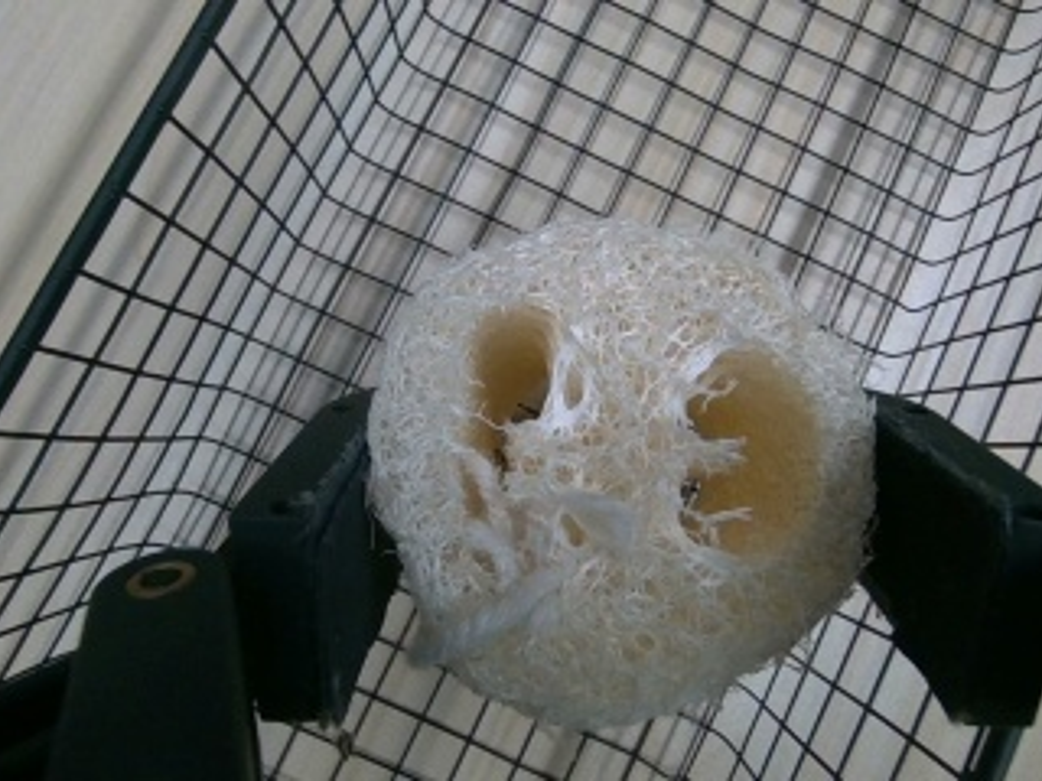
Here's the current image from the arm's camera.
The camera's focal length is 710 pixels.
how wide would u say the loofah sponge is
Roughly 2.3 inches.
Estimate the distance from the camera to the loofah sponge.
Roughly 3.1 inches.
